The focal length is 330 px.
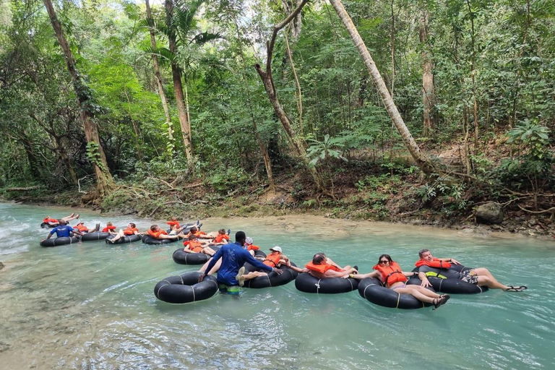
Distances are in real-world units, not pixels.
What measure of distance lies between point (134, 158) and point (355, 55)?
16.9 metres

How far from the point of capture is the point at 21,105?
18812mm

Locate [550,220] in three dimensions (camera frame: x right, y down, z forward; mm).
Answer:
(7054, 925, 8586)

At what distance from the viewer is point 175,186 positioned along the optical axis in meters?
17.6

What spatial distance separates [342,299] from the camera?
5984 mm

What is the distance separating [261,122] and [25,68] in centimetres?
1392

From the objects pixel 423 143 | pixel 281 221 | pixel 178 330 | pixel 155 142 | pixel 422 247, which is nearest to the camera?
pixel 178 330

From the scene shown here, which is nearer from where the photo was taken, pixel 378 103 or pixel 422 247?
pixel 422 247

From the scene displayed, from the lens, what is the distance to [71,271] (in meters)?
8.21

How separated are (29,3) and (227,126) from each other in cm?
1120

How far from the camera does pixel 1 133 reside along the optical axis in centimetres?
2012

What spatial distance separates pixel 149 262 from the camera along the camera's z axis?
886 cm

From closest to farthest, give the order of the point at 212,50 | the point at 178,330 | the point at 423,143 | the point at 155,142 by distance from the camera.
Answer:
the point at 178,330, the point at 423,143, the point at 212,50, the point at 155,142

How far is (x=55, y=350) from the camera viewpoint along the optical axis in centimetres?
445

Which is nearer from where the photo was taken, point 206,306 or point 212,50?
point 206,306

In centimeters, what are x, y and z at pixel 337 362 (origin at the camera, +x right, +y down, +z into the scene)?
(73, 216, 404)

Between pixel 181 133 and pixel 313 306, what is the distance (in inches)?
646

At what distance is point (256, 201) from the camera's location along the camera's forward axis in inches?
589

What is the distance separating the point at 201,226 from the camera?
41.8 feet

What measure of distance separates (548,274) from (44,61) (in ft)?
77.2

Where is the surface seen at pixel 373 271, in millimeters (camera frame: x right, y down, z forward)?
(1918, 1730, 6652)

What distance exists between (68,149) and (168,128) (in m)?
8.89

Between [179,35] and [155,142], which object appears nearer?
[179,35]
